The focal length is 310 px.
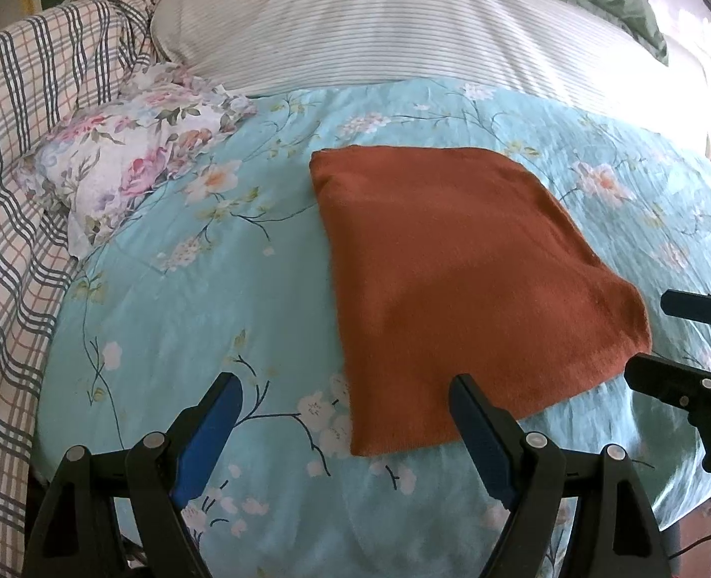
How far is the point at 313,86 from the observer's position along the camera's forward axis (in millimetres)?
530

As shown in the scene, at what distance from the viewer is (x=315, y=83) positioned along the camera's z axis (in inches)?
20.70

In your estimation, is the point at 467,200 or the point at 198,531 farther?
the point at 467,200

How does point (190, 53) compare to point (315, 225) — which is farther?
point (190, 53)

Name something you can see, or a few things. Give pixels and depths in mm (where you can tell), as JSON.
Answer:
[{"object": "rust-orange cloth", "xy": [471, 298], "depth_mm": 187}, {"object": "white striped pillow", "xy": [377, 26]}, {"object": "turquoise floral bedspread", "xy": [191, 318], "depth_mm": 237}]

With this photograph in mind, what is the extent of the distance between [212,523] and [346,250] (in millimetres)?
212

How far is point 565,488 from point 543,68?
0.62 meters

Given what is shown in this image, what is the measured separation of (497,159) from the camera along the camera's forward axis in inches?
11.35

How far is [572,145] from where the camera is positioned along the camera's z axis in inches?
13.34

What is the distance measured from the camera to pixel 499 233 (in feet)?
0.73

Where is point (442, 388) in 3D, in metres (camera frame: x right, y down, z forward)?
(0.046, 0.053, 0.156)

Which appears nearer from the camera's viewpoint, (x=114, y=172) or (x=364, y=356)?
(x=364, y=356)

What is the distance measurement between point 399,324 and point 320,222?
0.15 m

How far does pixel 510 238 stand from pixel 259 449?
0.761 ft

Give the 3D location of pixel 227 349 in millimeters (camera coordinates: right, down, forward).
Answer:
(-96, 45, 216)

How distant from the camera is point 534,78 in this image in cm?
40.2

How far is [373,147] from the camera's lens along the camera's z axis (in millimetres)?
321

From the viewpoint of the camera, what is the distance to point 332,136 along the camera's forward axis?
39.0 cm
